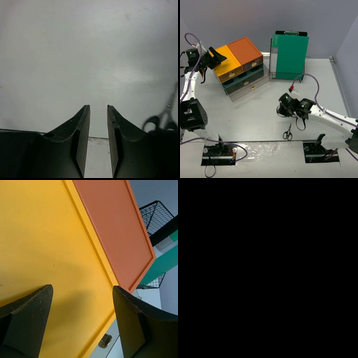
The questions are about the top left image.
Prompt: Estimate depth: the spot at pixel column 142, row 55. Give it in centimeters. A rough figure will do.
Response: about 21 centimeters

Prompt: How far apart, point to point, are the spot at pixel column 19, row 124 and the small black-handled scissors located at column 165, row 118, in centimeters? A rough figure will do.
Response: about 39 centimeters

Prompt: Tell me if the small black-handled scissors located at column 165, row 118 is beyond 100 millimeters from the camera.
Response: yes

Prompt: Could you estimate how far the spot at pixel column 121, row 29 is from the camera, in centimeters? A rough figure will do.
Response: about 21 centimeters

